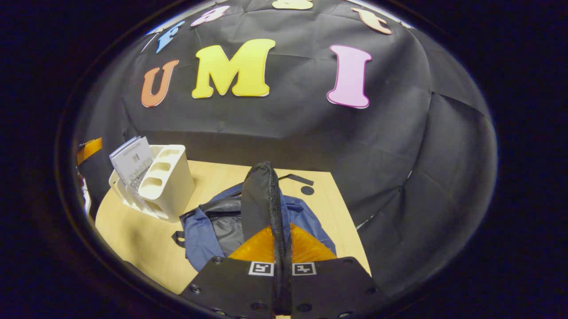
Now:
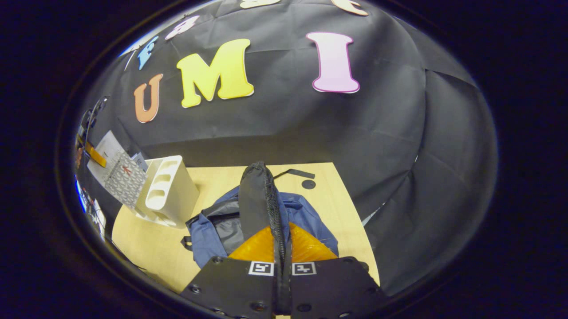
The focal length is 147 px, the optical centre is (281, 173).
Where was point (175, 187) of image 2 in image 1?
[172, 178]
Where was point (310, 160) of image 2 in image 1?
[310, 167]
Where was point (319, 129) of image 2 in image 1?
[324, 138]
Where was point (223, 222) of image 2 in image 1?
[221, 219]
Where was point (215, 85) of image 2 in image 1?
[231, 80]
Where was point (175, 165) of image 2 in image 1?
[176, 154]
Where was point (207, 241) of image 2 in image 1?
[203, 238]
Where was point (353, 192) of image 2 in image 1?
[348, 202]
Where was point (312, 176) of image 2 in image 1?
[311, 183]
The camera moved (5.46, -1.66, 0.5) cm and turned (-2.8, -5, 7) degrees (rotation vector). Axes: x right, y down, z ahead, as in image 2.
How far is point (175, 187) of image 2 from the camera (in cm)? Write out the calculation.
Match in image 1: (172, 178)
Lens distortion: too large to triangulate
Estimated depth ~ 38.7 cm
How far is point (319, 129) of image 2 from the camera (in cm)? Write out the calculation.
Match in image 1: (324, 138)
Lens distortion: too large to triangulate
Estimated depth ~ 55.6 cm
